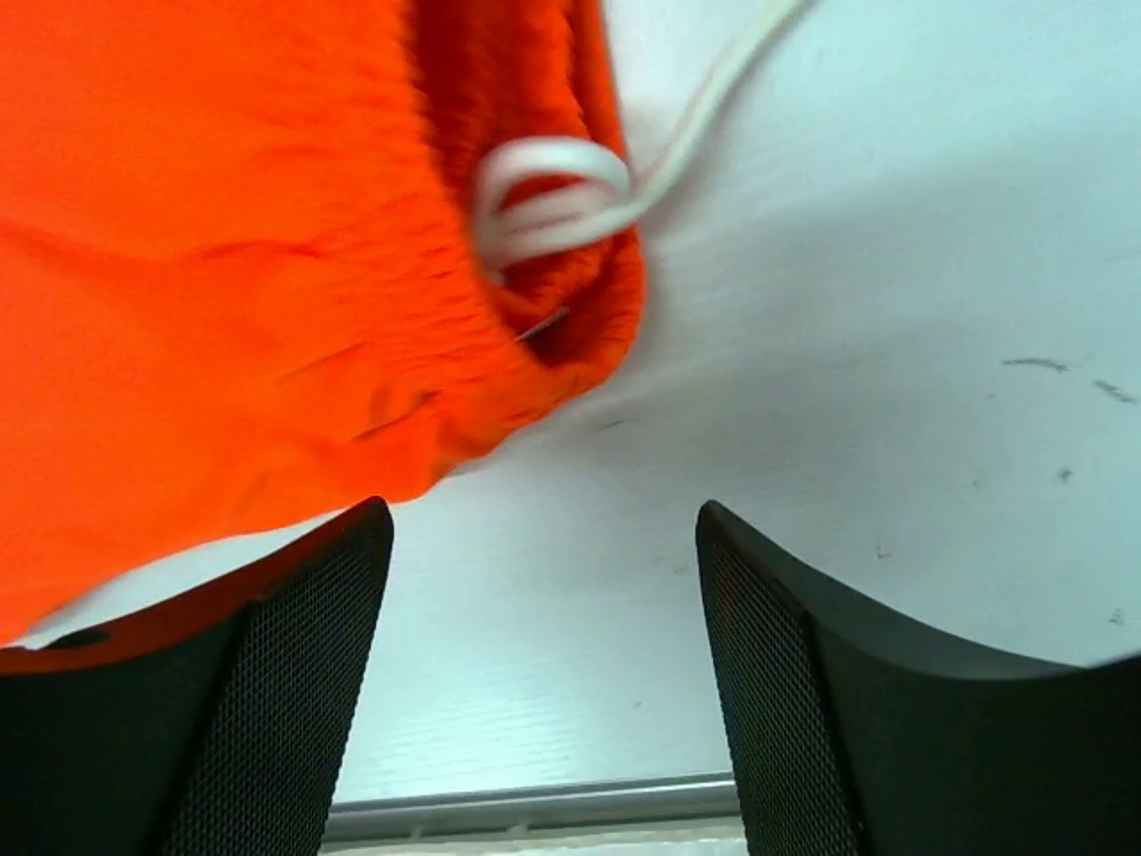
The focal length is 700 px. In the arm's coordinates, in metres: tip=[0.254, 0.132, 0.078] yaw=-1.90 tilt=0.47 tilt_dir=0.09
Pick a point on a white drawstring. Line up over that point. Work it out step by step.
White drawstring: at (576, 214)
Where the gripper would land: (600, 388)
Error right in the picture ≈ -0.004 m
Error up in the picture ≈ 0.055 m
Picture right, in the arm's axes = (cos(yaw), sin(yaw)) = (cos(-1.90), sin(-1.90)) = (-0.323, -0.946)
Picture up, in the arm's axes = (-sin(yaw), cos(yaw)) = (0.946, -0.323)
Move = error right * picture right + error up * picture up = -0.004 * (-0.323, -0.946) + 0.055 * (0.946, -0.323) = (0.053, -0.014) m
Goal = tip + move = (0.254, 0.132) + (0.053, -0.014) = (0.307, 0.118) m
Length of the move = sqrt(0.053^2 + (-0.014)^2) = 0.055 m
Lined up to begin with (within 0.02 m)? 0.055 >= 0.02, so no
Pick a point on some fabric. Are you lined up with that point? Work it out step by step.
Fabric: at (259, 334)
Where the gripper would land: (600, 388)
Error right in the picture ≈ -0.100 m
Error up in the picture ≈ 0.017 m
Picture right, in the arm's axes = (cos(yaw), sin(yaw)) = (cos(-1.90), sin(-1.90)) = (-0.323, -0.946)
Picture up, in the arm's axes = (-sin(yaw), cos(yaw)) = (0.946, -0.323)
Move = error right * picture right + error up * picture up = -0.100 * (-0.323, -0.946) + 0.017 * (0.946, -0.323) = (0.048, 0.089) m
Goal = tip + move = (0.254, 0.132) + (0.048, 0.089) = (0.302, 0.221) m
Length of the move = sqrt(0.048^2 + 0.089^2) = 0.101 m
Lined up (within 0.02 m)? 0.101 >= 0.02, so no
